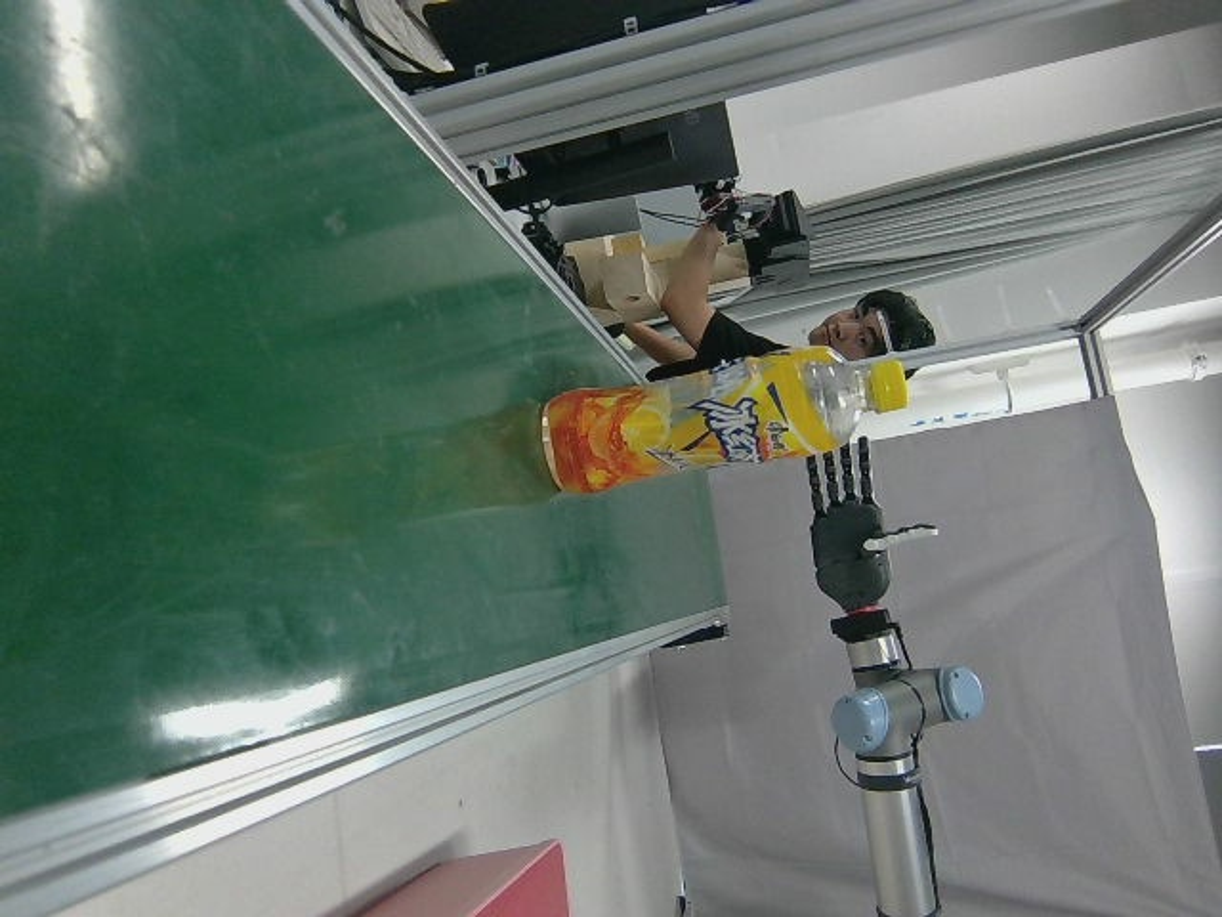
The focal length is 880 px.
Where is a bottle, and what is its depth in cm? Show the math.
Position in the image: (787, 402)
Edges: (717, 368), (733, 460)
Size in the image = sqrt((733 - 717)^2 + (460 - 368)^2) = 93 px
True size: about 6.0 cm
Depth = focal length * true size / size in the image = 880 * 6.0 / 93 = 56.8 cm
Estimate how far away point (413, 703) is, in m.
0.319
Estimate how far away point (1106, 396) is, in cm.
166.6
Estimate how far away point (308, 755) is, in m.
0.251
